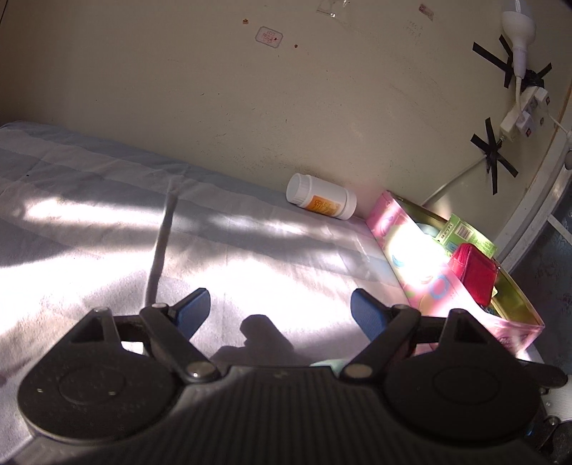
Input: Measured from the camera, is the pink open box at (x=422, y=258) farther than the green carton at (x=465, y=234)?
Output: nope
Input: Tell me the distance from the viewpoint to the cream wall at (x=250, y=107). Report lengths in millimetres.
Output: It's roughly 348 millimetres from the lens.
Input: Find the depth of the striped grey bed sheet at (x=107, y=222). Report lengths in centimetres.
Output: About 20.7 centimetres.
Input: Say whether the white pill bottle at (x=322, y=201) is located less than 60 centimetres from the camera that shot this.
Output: yep
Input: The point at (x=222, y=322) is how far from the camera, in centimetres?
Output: Looks like 18.0 centimetres.
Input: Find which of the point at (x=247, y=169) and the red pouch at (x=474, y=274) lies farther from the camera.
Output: My answer is the point at (x=247, y=169).
